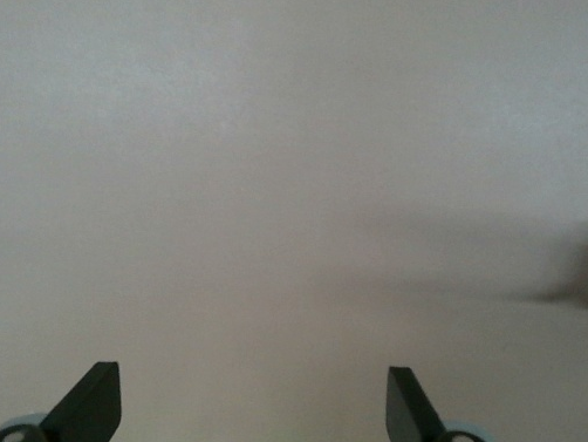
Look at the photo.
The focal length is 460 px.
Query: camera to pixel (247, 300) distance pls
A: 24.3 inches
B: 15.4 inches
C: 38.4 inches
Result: A: 24.3 inches
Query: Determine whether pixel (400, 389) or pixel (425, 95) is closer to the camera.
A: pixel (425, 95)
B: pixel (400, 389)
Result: B: pixel (400, 389)
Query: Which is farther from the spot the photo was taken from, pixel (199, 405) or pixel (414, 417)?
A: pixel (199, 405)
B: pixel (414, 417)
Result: A: pixel (199, 405)
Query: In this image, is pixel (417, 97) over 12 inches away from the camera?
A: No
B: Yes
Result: B: Yes
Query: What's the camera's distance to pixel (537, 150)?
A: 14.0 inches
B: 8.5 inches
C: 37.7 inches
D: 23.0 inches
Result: D: 23.0 inches
